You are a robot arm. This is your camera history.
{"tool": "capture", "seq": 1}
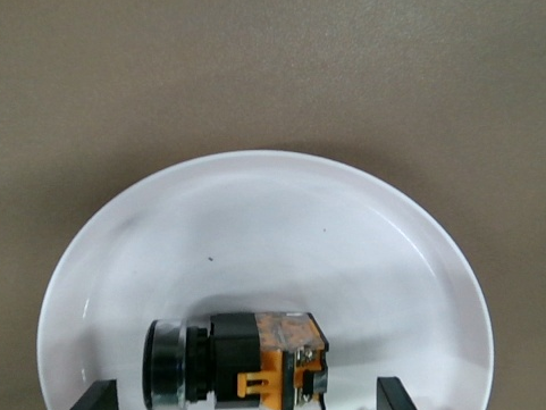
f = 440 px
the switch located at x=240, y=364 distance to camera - 0.154 m.
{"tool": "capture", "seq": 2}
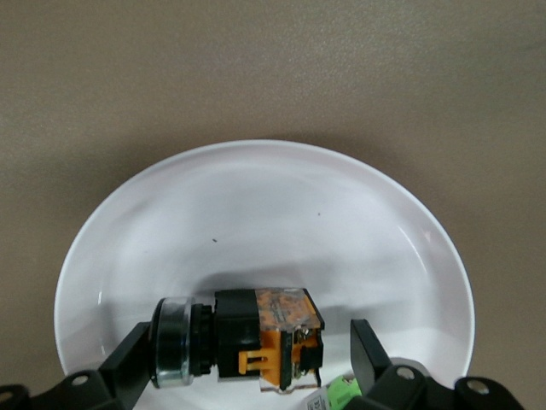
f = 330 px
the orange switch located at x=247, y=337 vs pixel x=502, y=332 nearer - The orange switch located at x=247, y=337.
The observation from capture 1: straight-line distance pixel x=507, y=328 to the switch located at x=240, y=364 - 0.120 m.
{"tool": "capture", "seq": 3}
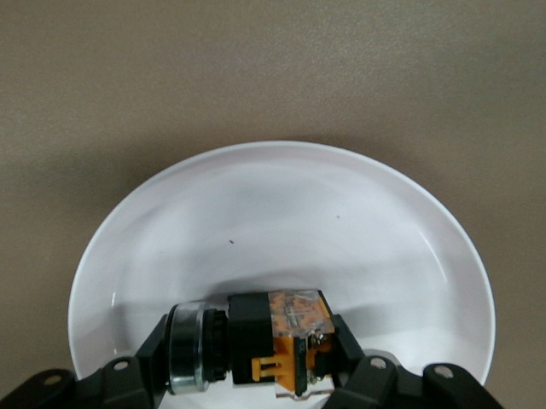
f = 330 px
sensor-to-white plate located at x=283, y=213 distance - 0.144 m.
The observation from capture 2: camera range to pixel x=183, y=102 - 0.138 m.
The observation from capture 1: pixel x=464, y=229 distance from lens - 0.180 m.
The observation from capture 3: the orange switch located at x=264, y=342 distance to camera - 0.122 m.
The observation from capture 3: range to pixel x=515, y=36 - 0.127 m.
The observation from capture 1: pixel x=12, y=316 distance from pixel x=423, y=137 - 0.193 m.
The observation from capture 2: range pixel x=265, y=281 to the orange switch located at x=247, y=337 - 0.035 m.
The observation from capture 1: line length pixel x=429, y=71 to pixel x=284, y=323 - 0.113 m.
